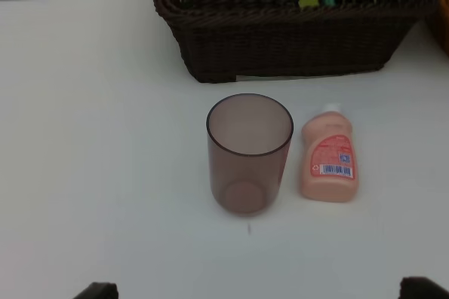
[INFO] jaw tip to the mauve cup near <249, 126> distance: 26.3 cm.
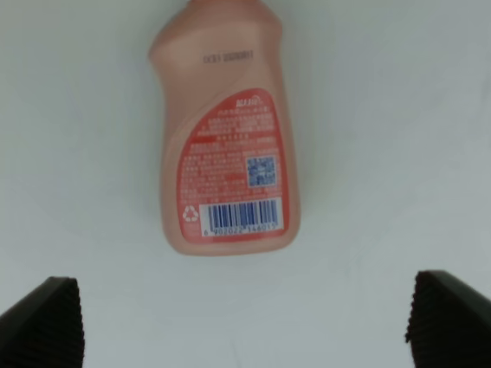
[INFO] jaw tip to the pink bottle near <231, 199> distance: 7.0 cm.
